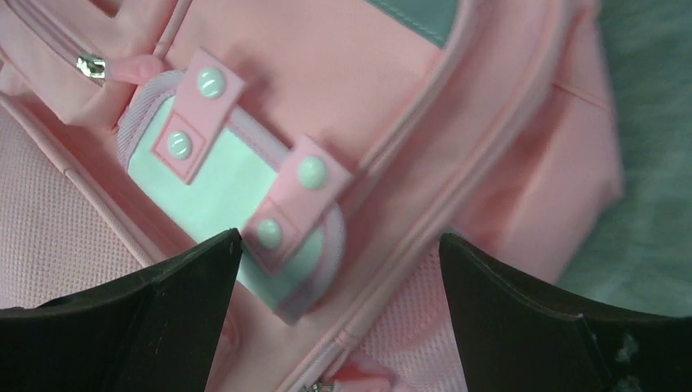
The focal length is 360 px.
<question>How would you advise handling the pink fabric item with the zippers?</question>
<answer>Grip it gently, avoiding the mesh</answer>
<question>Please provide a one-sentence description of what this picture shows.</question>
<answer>Two black gripper fingers are positioned over a pink fabric bag that has mesh sections, zippers and a mint-green piece with pink snap-button straps.</answer>
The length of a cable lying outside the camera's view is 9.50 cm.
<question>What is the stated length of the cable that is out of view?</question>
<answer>The stated length of the cable is 9.50 cm.</answer>
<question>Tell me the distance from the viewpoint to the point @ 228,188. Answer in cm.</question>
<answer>15.2 cm</answer>
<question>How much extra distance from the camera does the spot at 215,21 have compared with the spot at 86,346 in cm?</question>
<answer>10.1 cm</answer>
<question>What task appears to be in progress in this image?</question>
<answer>Handling a pink bag</answer>
